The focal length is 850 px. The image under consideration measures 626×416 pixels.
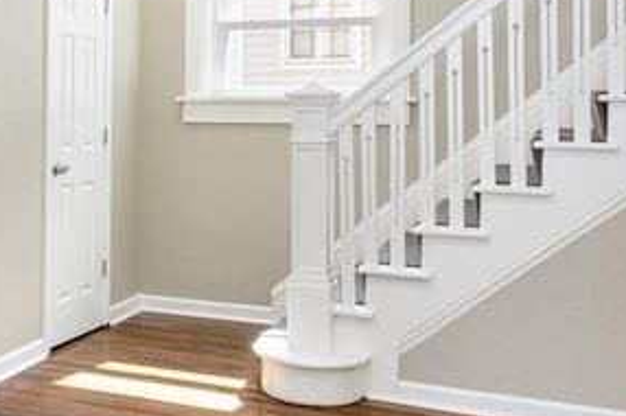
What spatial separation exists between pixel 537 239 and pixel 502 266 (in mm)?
167

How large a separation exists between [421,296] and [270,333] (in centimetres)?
71

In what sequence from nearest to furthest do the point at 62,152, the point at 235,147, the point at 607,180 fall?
the point at 607,180 < the point at 62,152 < the point at 235,147

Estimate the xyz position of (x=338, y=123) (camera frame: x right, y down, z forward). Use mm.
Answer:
(98, -355, 3616)

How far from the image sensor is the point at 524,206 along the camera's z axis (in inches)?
139

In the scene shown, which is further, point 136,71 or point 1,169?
point 136,71

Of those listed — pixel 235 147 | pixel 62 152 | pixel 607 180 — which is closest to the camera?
pixel 607 180

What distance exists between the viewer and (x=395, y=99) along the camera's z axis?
143 inches

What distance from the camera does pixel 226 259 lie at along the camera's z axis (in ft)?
16.5

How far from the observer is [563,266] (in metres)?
3.51

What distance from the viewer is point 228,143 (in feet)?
16.3

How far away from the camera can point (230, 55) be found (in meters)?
5.00

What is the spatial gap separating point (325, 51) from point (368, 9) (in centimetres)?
33

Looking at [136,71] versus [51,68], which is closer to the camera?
[51,68]

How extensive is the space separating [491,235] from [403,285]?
0.40 m

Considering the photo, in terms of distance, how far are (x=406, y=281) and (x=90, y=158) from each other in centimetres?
189

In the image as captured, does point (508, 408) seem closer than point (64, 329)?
Yes

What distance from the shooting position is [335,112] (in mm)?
3629

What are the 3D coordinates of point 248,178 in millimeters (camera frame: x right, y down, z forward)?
(-379, -172, 4952)

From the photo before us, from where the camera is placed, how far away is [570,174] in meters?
3.50

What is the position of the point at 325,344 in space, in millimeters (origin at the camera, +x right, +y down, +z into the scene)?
(38, 566, 3647)

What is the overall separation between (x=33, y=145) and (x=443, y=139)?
84.1 inches

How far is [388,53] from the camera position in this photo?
4714 millimetres
